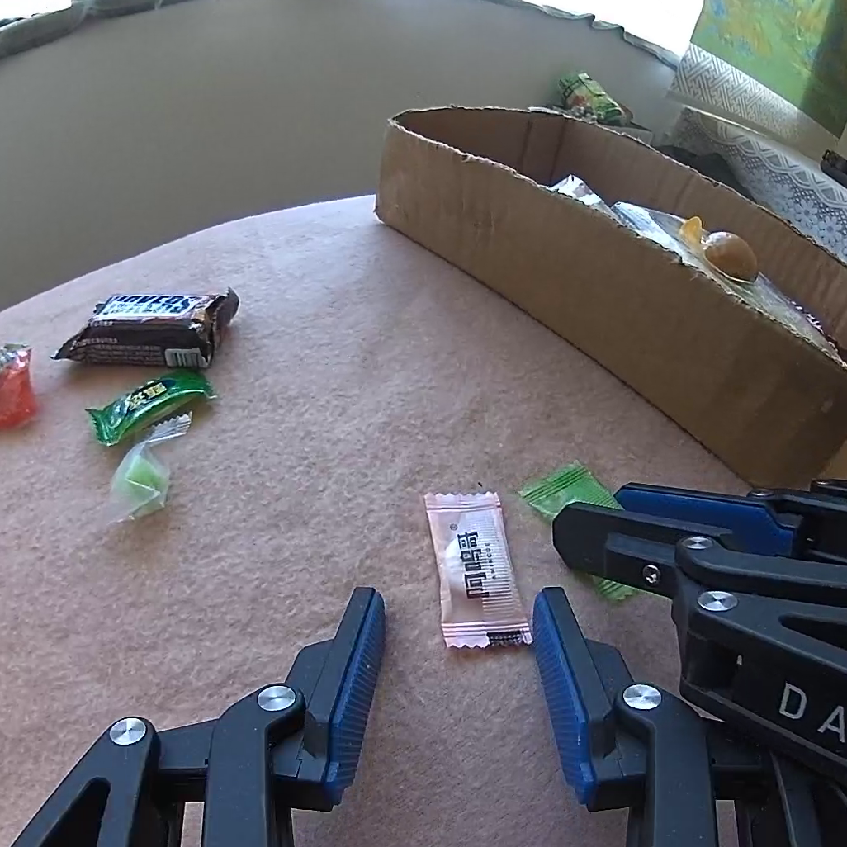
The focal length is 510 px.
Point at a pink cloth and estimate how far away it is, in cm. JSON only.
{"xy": [177, 621], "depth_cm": 11.3}
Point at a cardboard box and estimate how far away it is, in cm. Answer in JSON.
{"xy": [466, 177], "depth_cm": 18.5}
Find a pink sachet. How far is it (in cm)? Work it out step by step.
Position in the image: (480, 594)
Endpoints: (439, 573), (511, 564)
Apparent size = √((511 - 439)² + (573 - 564)²) = 73 px
Real size ≈ 1.9 cm
Distance = focal length × real size / apparent size = 510 × 1.9 / 73 = 13.3 cm
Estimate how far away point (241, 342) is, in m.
0.180
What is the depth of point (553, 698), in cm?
9.3
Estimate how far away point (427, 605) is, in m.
0.127
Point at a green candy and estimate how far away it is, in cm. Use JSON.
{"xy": [172, 390], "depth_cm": 15.1}
